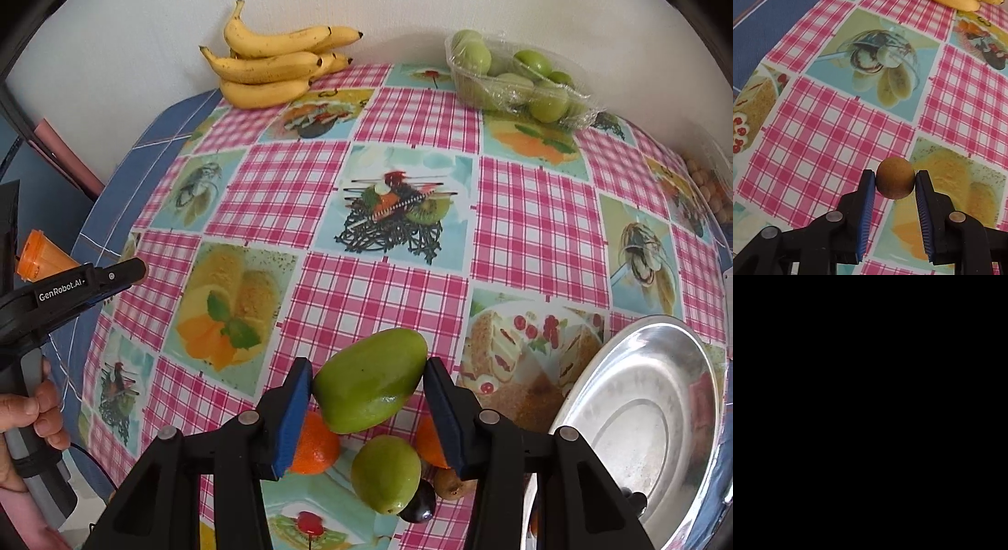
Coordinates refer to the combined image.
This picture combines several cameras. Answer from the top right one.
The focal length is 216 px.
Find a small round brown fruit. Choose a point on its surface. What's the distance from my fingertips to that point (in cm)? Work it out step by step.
Where the fingertips would meet: at (892, 175), depth ≈ 13.1 cm
Small round brown fruit: at (895, 178), depth ≈ 11.0 cm
Forward = object depth − fingertip depth = 11.0 − 13.1 = -2.1 cm
Right of the fingertips ≈ 0.2 cm
Down from the fingertips ≈ -0.4 cm
Total distance = √(forward² + right² + down²) = √((-2.1)² + 0.2² + (-0.4)²) = 2.1 cm
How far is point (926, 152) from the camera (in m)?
0.20
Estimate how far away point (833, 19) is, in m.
0.23
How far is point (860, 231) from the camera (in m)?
0.07
